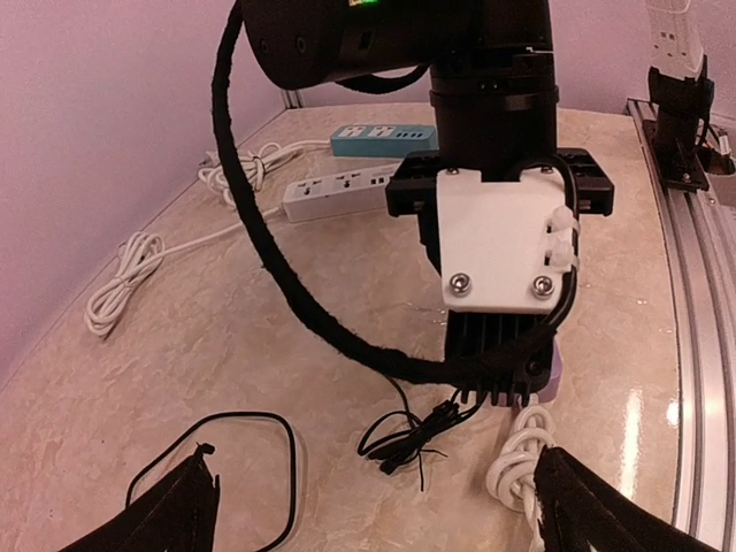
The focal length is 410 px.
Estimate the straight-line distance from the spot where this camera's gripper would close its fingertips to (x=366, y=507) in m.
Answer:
0.171

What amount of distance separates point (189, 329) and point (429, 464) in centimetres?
27.7

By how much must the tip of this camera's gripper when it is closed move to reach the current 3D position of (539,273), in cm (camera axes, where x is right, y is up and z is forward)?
(5.0, 5.2, 2.0)

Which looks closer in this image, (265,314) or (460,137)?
(460,137)

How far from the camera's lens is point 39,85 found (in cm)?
39.5

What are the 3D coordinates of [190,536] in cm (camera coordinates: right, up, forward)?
(-4.4, -6.4, 7.9)

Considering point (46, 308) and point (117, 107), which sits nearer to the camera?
point (46, 308)

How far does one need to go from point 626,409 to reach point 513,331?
201mm

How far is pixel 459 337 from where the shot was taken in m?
0.121

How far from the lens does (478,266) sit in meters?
0.122

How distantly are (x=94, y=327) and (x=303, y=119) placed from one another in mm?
570

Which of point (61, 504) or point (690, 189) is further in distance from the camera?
point (690, 189)

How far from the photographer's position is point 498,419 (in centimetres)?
26.1

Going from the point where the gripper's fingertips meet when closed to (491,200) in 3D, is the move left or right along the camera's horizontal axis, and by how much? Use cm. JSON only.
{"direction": "right", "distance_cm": 4.1}

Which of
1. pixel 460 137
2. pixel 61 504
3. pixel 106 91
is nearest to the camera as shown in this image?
pixel 460 137

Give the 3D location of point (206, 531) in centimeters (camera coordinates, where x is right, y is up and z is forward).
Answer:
(-4.2, -6.5, 8.4)

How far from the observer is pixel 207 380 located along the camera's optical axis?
337mm

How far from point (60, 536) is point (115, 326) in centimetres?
25.5

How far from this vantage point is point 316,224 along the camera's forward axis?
1.566ft

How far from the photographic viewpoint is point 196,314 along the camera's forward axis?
0.405 meters

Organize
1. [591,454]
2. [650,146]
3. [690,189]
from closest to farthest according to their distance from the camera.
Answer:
[591,454] → [690,189] → [650,146]

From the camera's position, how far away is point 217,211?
1.845 feet

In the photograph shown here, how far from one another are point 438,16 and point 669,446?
287 millimetres

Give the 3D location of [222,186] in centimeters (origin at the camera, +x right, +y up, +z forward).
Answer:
(-20.3, 12.4, 52.8)

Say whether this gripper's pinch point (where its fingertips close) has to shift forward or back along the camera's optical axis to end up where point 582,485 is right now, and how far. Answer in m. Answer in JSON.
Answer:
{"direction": "back", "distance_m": 0.024}

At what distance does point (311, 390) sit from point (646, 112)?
2.292 ft

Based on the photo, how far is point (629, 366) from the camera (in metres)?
0.260
